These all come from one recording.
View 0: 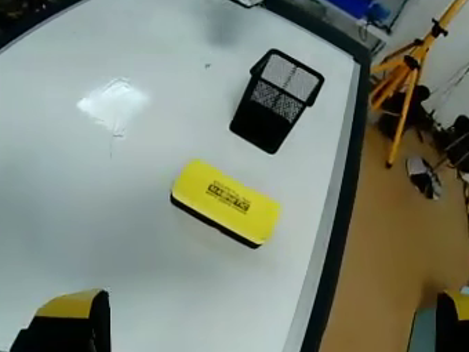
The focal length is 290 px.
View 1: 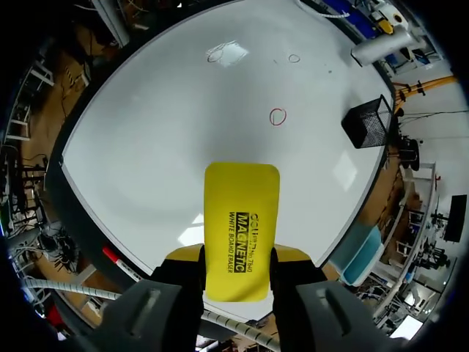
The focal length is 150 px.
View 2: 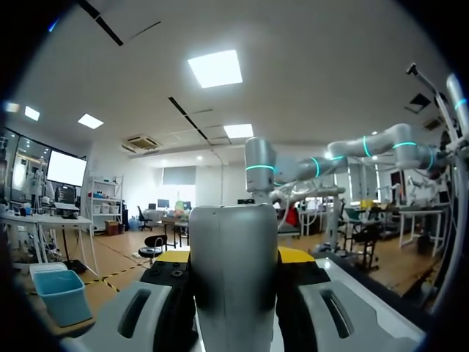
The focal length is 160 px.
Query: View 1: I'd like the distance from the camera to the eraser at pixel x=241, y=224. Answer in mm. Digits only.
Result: 89
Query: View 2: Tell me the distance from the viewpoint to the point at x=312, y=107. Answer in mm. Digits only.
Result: 2299
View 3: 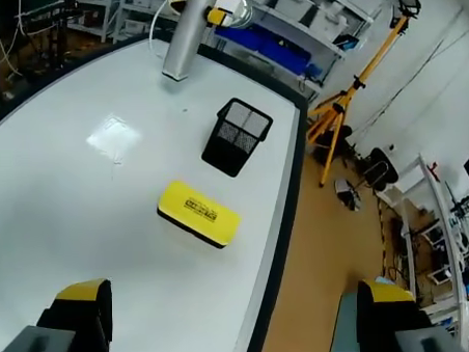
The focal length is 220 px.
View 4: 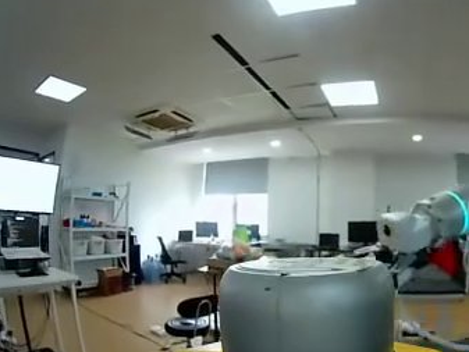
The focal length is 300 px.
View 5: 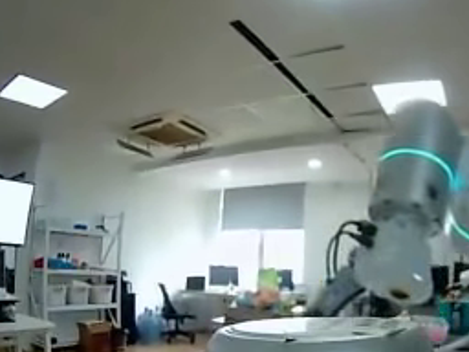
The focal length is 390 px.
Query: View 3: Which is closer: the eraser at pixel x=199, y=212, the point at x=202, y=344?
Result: point at x=202, y=344
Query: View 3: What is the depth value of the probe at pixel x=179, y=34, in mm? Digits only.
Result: 320
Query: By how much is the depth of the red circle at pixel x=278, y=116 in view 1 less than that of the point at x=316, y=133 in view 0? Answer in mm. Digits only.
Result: 200
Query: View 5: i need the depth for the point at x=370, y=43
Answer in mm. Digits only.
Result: 2544
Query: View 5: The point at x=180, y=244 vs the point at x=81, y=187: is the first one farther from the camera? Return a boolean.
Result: true
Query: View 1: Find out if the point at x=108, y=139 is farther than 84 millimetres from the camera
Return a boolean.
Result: true
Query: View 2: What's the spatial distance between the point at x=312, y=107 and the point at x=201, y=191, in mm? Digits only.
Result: 4095
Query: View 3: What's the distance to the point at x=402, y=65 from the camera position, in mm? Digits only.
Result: 1620
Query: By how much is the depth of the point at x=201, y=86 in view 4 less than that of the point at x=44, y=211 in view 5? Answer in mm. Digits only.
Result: 1104
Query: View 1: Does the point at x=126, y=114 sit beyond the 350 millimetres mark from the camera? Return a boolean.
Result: false
